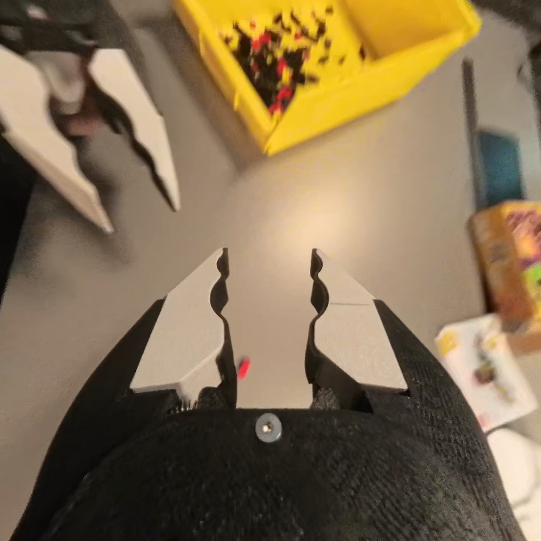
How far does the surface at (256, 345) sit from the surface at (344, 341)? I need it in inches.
7.6
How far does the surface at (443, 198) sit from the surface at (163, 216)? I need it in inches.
16.0
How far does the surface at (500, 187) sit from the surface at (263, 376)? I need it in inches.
19.5
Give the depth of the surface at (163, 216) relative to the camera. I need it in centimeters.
25.3
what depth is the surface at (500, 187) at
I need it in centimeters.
38.7
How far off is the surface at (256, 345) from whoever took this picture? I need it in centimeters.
25.4
